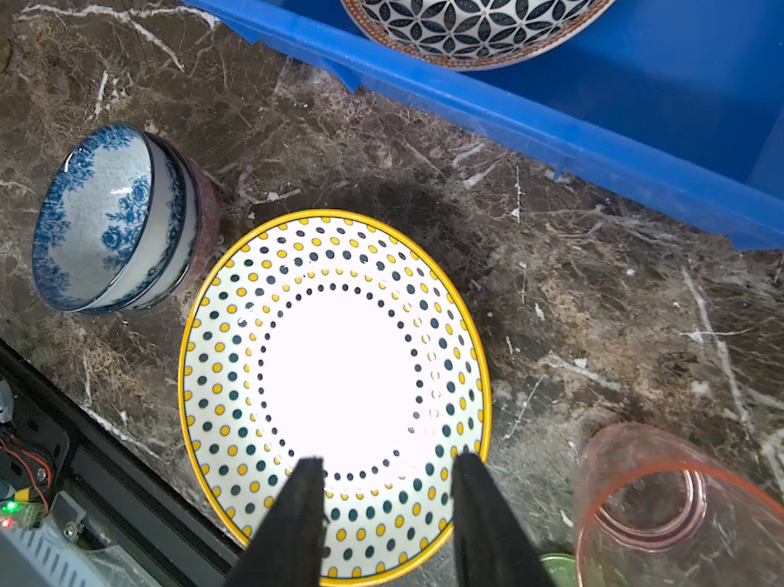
the blue bin near (755, 96) in-plane TCP correction: right by 206 mm / up by 45 mm
the dotted plate near (335, 358) L/R of the fingertips: left
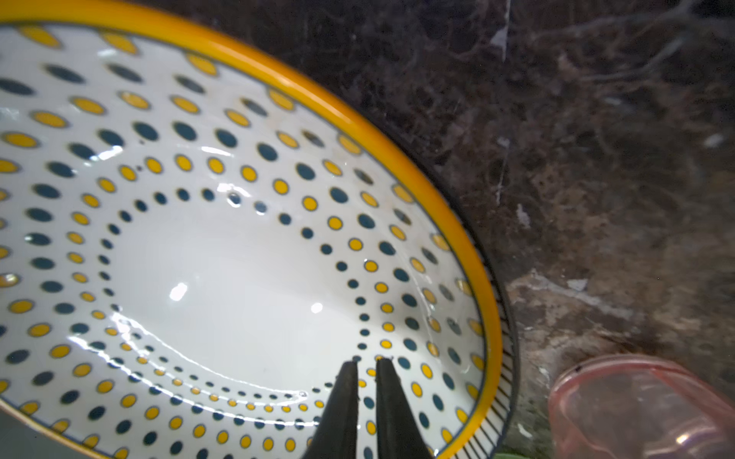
the dotted plate near (220, 254) in-plane TCP correction: left by 61 mm / up by 29 mm
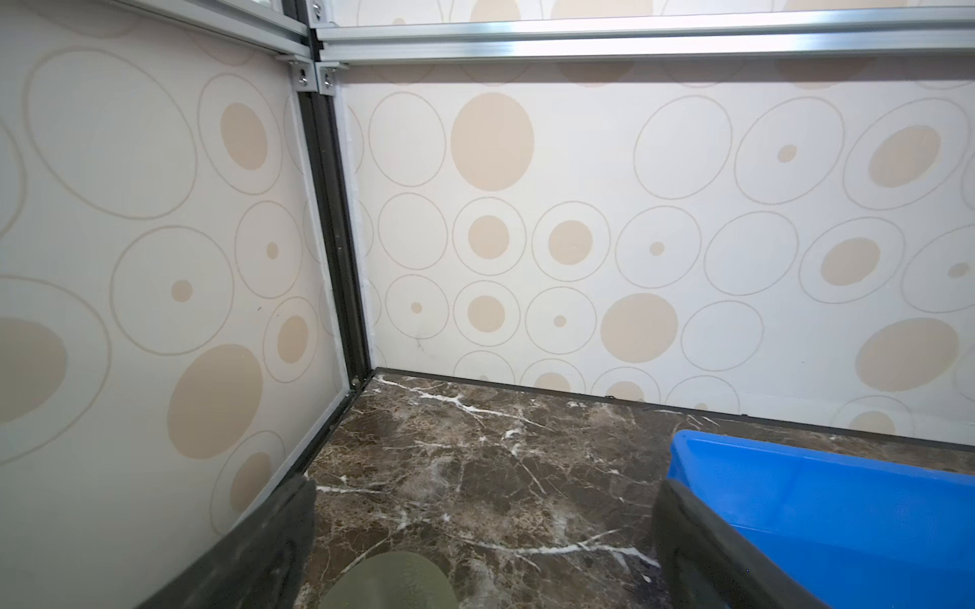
the blue bin near (865, 527) in-plane TCP correction: right by 347 mm / down by 217 mm
